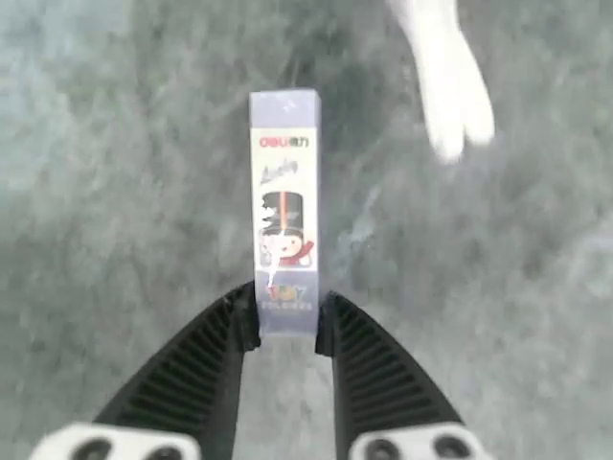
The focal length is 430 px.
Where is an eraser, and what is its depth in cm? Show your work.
Position in the image: (283, 231)
Opposite edges: (284, 90), (284, 334)
Size in the image = 334 - 90 = 244 px
Real size ~ 6.8 cm
Distance = focal length * real size / size in the image = 430 * 6.8 / 244 = 12.0 cm
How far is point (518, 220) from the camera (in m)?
0.143
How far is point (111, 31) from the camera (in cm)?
12.4
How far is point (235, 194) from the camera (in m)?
0.140
